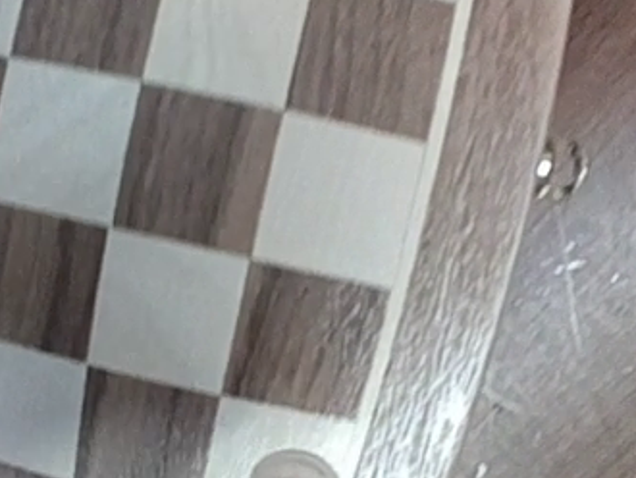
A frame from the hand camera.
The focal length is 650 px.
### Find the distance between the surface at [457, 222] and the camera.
13.3 centimetres, roughly.

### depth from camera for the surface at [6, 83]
Approximately 12.3 centimetres.

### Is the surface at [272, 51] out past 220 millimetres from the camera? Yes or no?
no

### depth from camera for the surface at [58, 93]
The camera is 12.4 centimetres from the surface at [58, 93].

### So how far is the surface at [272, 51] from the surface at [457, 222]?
Straight line: 5.2 centimetres.

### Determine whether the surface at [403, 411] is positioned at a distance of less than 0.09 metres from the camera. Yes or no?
no

